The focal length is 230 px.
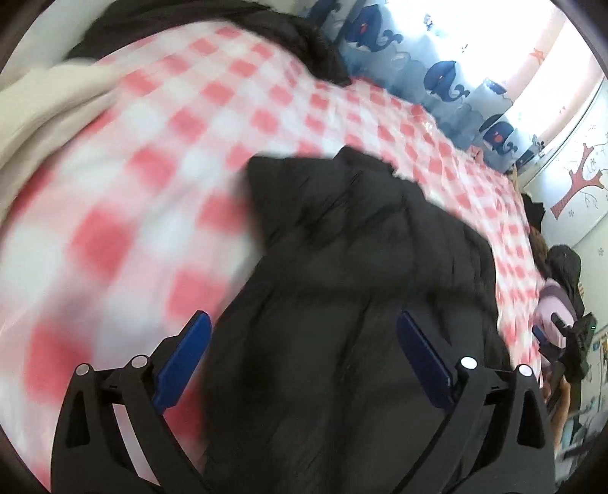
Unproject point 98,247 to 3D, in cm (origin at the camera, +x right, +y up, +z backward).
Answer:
(-15.3, 0.0, -12.9)

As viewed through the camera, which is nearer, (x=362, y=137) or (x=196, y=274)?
(x=196, y=274)

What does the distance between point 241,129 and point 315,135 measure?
6.86 inches

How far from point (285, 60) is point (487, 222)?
75.5 centimetres

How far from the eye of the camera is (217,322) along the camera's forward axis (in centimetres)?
17.1

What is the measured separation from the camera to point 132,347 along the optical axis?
0.12m

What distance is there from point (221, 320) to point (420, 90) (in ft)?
3.51

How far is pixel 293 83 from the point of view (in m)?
0.47

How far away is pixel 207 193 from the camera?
243 millimetres

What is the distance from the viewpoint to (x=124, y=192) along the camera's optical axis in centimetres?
15.8

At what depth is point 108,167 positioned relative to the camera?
142 mm

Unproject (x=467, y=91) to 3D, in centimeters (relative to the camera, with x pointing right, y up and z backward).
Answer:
(73.1, 68.5, -66.1)

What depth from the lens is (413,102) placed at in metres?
0.79

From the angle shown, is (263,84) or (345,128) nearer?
(263,84)

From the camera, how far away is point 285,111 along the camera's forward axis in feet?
1.36

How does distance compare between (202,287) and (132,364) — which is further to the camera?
(202,287)

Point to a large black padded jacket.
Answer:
(353, 258)

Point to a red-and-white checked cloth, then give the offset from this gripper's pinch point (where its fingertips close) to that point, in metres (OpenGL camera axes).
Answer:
(159, 160), offset (-0.148, 0.127, -0.073)

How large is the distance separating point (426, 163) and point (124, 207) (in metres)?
0.70

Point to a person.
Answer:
(559, 290)
